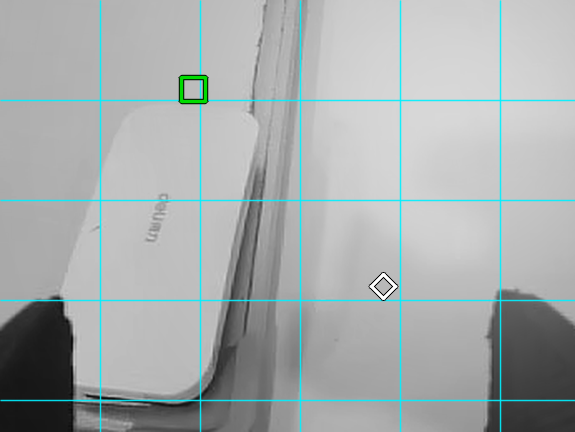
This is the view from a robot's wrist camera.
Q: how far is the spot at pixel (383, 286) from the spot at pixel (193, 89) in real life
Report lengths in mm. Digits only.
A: 138
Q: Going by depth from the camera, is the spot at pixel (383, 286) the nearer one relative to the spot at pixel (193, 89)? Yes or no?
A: Yes
